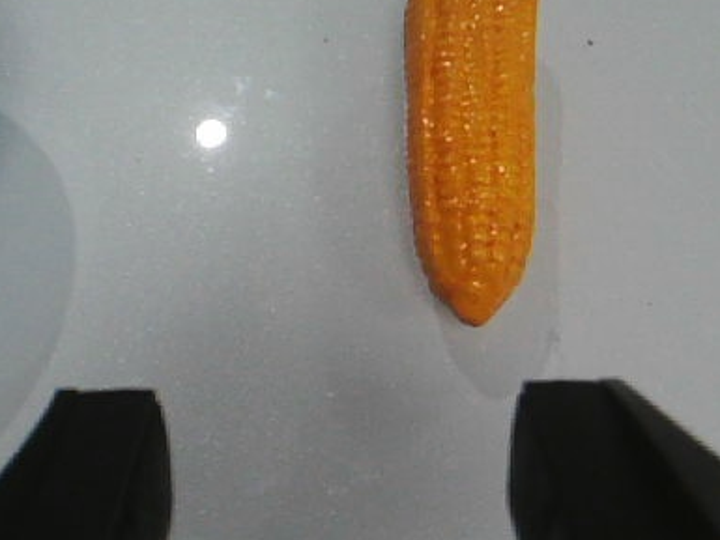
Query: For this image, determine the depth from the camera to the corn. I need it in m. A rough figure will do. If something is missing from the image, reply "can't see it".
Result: roughly 0.29 m
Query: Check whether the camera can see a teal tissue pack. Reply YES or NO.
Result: NO
